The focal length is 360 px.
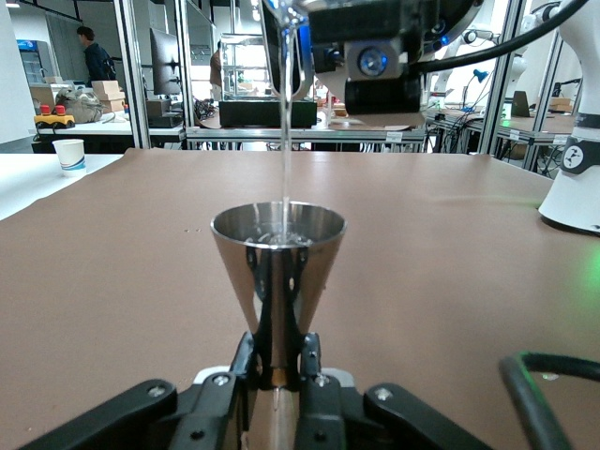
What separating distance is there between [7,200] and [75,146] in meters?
0.244

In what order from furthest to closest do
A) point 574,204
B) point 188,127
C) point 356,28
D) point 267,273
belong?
point 188,127
point 574,204
point 356,28
point 267,273

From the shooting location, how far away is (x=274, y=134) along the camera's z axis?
1795 mm

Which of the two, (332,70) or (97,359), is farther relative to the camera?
(97,359)

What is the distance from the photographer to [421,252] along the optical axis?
0.525 metres

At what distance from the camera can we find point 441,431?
94 millimetres

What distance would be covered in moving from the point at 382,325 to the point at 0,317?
386mm

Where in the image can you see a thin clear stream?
[286,131]

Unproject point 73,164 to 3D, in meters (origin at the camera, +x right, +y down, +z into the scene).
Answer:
(-0.580, -0.163, 0.912)

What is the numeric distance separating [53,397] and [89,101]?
2.068 metres

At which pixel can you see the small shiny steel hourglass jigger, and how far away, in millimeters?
[278, 267], 109 millimeters

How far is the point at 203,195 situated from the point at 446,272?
501 mm

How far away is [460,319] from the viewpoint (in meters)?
0.377

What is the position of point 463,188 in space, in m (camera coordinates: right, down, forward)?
(0.373, -0.093, 0.841)

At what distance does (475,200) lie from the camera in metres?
0.765

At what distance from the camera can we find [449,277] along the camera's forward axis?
0.457 metres

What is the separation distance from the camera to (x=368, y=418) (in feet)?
0.352

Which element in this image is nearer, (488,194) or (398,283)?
(398,283)

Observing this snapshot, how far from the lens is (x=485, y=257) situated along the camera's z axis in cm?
51.3
